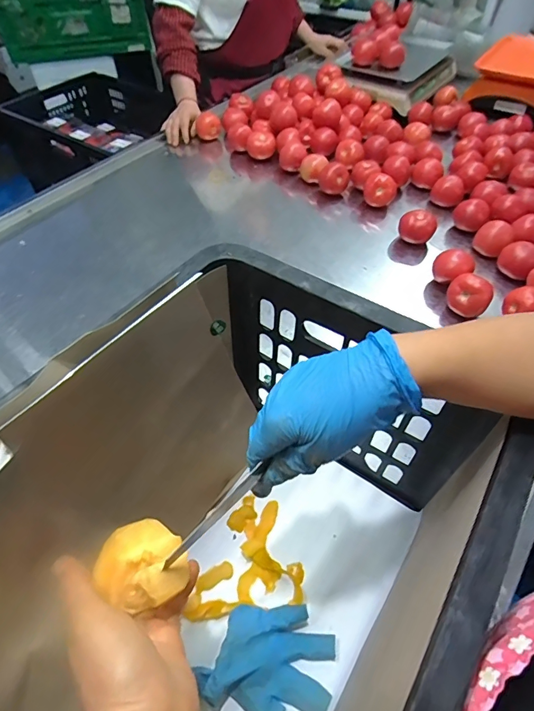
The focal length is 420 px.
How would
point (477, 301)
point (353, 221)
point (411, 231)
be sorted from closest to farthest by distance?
1. point (477, 301)
2. point (411, 231)
3. point (353, 221)

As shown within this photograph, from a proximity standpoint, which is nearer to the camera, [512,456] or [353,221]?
[512,456]

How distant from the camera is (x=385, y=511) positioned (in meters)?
0.504

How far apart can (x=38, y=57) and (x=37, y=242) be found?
1374 millimetres

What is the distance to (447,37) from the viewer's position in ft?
3.811

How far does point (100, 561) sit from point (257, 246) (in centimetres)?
62.5

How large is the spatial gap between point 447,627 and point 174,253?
2.440ft

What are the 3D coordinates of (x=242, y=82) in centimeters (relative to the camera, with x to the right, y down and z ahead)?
(-7.1, -80.8, 124.9)

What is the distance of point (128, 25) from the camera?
1744 millimetres

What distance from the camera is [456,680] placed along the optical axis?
20.8 centimetres

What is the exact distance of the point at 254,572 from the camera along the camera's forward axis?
46.4cm

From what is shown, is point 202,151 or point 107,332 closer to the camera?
point 107,332

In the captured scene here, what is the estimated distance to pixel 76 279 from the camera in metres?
0.780

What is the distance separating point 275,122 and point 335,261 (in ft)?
1.534

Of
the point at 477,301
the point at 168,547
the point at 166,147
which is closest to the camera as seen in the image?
the point at 168,547

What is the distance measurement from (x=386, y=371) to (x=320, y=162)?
791 mm

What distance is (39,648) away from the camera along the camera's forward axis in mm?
288

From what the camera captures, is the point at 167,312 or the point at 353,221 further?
the point at 353,221

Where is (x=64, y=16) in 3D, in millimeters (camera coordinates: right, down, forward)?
(-776, -1302, 1620)

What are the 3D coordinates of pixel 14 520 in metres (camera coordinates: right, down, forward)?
(-0.170, 0.111, 0.284)

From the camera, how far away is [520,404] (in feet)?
0.918

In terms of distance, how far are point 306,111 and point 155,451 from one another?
956 millimetres

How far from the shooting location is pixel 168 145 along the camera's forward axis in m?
1.082
